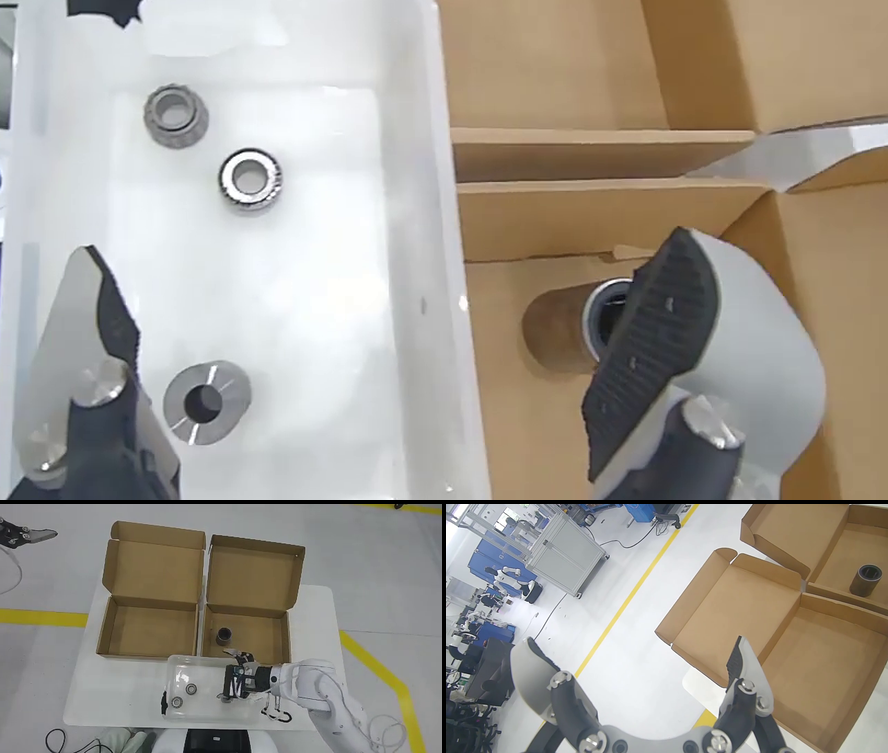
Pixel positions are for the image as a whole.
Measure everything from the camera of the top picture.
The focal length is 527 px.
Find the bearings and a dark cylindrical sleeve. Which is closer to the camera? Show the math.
Bearings: at (178, 114), depth ≈ 32.4 cm
Dark cylindrical sleeve: at (562, 328), depth ≈ 28.3 cm
Comparison: 28.3 < 32.4
Closer: dark cylindrical sleeve
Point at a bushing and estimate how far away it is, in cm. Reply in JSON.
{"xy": [208, 403], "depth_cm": 25.8}
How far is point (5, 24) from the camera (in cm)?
55.7
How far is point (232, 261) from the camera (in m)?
0.316
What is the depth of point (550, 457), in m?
0.312
